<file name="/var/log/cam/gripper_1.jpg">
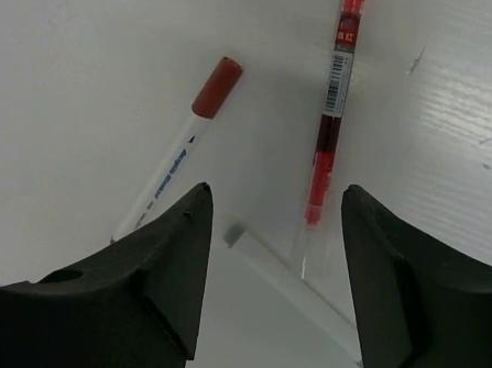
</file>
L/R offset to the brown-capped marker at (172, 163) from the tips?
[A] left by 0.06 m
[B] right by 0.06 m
A
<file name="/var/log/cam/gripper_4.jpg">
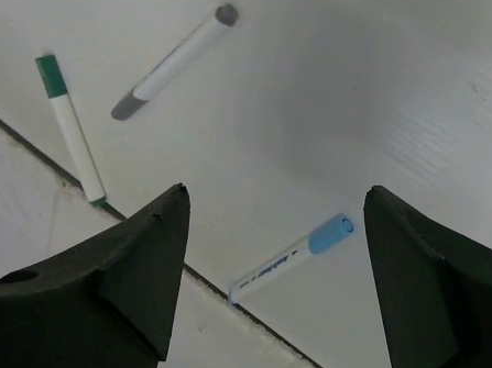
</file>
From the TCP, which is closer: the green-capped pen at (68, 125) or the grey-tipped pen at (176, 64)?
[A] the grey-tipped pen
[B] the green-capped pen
A
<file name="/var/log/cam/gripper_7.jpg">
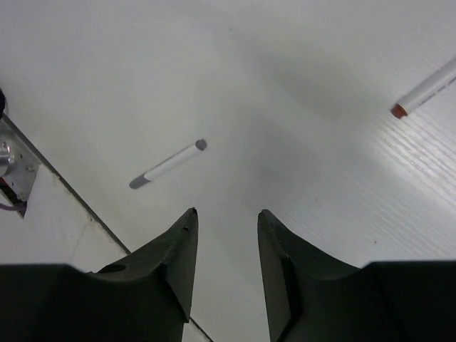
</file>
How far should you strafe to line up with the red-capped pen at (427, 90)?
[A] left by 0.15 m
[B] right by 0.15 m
B
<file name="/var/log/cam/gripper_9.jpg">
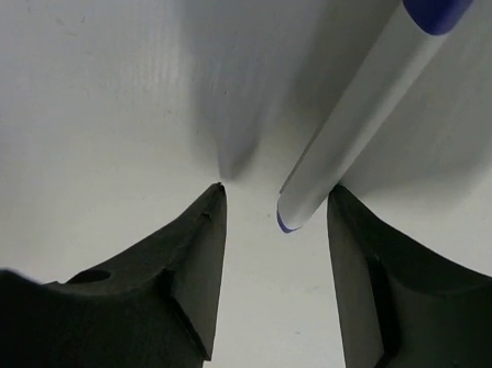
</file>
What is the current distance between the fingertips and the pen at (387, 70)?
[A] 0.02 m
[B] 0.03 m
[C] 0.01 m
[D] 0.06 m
D
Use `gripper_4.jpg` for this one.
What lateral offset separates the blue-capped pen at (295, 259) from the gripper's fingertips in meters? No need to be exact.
right by 0.01 m
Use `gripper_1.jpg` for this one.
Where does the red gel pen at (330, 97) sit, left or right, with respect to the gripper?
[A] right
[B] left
A
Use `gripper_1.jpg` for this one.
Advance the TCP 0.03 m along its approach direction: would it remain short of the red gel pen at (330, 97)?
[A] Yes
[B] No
A
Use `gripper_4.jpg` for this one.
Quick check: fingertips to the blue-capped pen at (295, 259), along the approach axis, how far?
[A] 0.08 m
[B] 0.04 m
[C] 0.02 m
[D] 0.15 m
B
